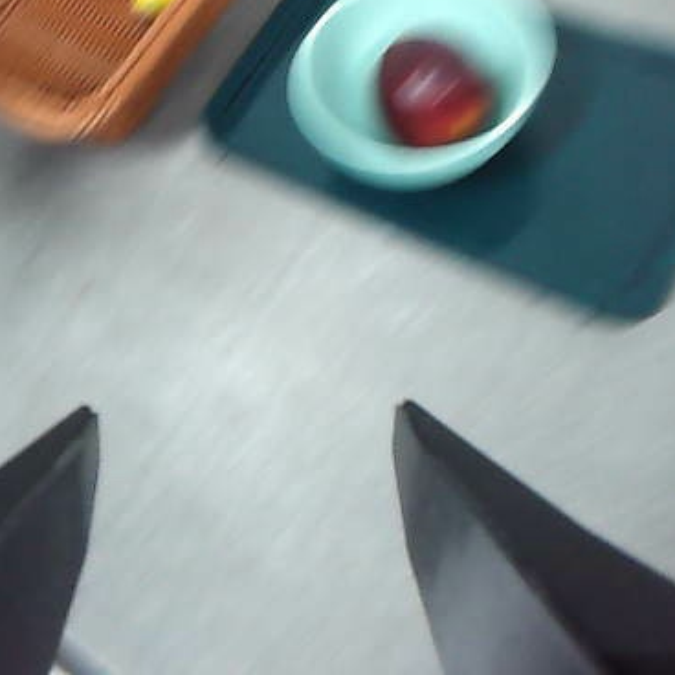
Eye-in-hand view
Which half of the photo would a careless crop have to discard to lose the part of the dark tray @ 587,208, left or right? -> Right
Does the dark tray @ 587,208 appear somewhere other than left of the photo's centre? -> Yes
